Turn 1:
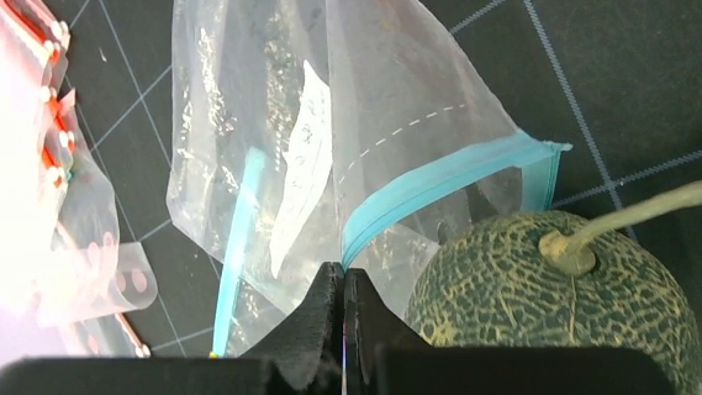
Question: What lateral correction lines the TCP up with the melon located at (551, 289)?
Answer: right: 2.9in

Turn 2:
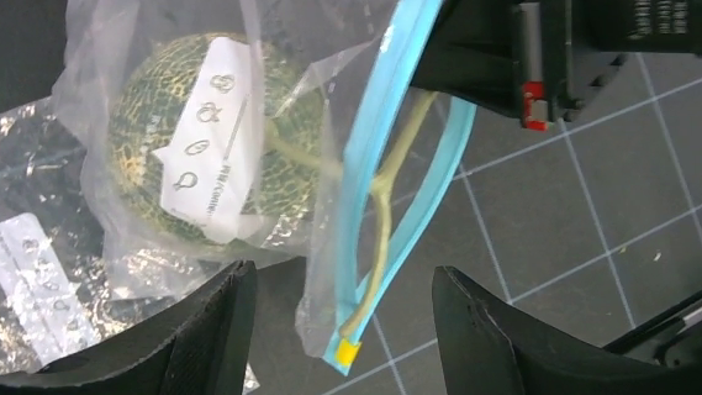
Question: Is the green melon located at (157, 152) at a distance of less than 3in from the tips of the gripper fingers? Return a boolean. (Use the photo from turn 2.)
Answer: false

